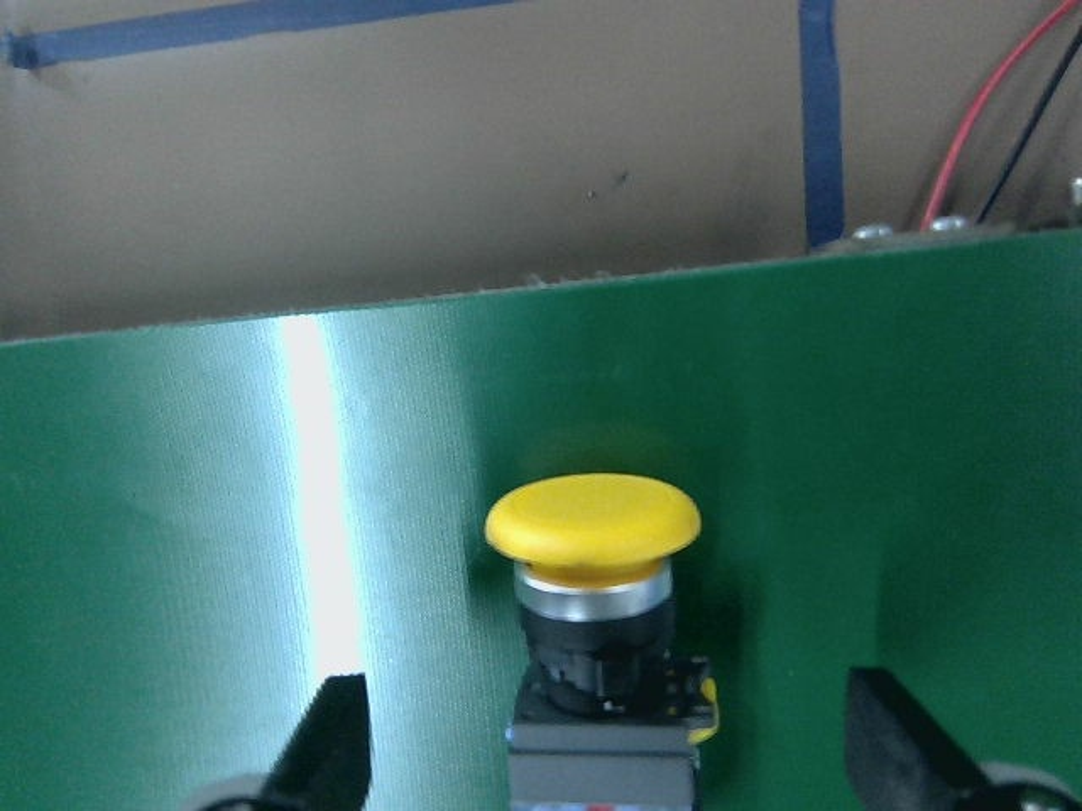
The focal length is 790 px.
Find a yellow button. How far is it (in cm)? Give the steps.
Location: (587, 524)
Endpoints: (486, 528), (699, 528)
Size in pixels = 699 - 486 = 213 px
Physical size ≈ 4.1 cm
Depth = focal length · physical size / size in pixels = 790 · 4.1 / 213 = 15.2 cm
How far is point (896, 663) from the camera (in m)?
0.162
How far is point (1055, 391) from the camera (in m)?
0.152
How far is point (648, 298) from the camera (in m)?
0.159
